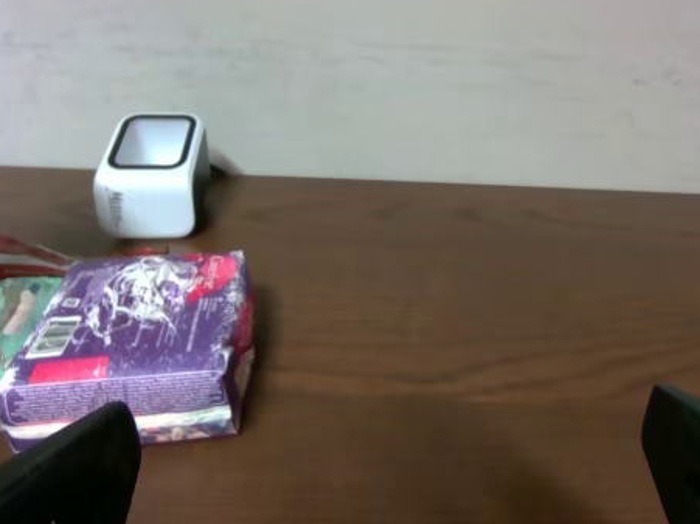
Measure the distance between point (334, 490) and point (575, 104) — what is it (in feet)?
1.603

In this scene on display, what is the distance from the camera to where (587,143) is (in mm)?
571

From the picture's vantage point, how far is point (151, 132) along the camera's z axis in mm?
507

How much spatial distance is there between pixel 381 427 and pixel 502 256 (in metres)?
0.231

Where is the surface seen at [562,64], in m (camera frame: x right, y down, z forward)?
(0.231, -0.215, 0.530)

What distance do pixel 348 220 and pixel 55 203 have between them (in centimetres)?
31.3

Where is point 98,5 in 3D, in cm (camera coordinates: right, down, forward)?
(-26.3, -26.9, 53.7)

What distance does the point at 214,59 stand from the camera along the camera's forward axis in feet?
1.827

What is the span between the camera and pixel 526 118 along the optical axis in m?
0.563

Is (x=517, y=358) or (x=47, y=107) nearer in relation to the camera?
(x=517, y=358)

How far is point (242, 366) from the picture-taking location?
30.6 centimetres

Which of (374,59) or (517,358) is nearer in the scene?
(517,358)

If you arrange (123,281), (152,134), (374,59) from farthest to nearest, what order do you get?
(374,59)
(152,134)
(123,281)

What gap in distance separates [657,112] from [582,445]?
43.8 centimetres

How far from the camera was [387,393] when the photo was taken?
1.055ft

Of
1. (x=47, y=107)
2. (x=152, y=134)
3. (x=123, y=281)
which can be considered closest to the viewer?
(x=123, y=281)

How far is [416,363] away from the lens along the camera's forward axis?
1.127 feet

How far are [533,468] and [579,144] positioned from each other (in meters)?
0.426

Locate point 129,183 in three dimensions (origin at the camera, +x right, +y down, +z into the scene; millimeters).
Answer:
(-195, -70, 458)

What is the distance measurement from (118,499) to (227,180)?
54.7cm

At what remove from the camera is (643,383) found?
326 mm

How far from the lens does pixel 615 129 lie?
560 mm
